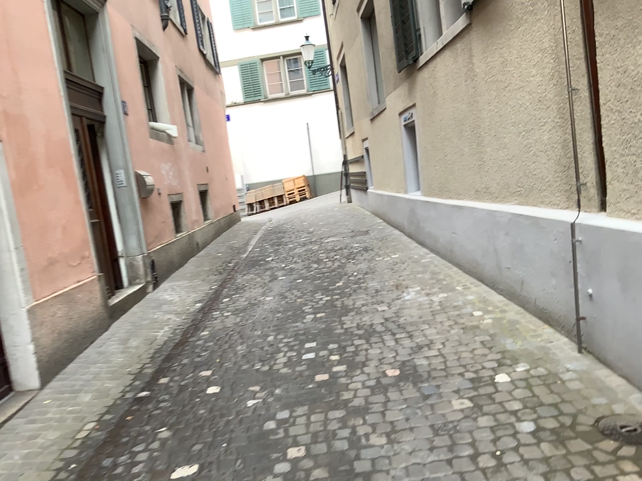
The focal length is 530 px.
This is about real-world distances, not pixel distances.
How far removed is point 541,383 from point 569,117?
1.56m

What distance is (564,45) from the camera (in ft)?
10.2

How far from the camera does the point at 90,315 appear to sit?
437 centimetres

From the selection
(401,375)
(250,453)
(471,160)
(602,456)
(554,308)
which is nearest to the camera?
(602,456)

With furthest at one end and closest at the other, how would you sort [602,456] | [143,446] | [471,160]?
1. [471,160]
2. [143,446]
3. [602,456]

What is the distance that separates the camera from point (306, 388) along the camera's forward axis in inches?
130

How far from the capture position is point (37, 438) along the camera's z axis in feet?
10.2

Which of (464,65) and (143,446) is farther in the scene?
(464,65)

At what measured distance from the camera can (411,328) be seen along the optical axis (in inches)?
159

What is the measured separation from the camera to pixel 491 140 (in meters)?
4.41

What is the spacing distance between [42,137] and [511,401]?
3932mm

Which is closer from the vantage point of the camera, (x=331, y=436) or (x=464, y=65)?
(x=331, y=436)

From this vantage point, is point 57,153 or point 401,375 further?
point 57,153

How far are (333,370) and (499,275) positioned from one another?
2042 mm

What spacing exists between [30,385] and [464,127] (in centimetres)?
408

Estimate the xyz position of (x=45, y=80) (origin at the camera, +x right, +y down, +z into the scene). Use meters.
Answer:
(-2.21, -1.32, 4.37)

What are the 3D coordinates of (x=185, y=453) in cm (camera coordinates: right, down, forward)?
(-68, 111, 279)

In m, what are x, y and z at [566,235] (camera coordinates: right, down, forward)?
(1.60, -0.03, 3.40)

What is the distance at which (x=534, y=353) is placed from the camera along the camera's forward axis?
10.7 feet

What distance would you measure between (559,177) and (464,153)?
1633mm

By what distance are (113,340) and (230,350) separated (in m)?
1.25

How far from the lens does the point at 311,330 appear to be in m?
4.35

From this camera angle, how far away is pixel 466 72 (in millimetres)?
4562
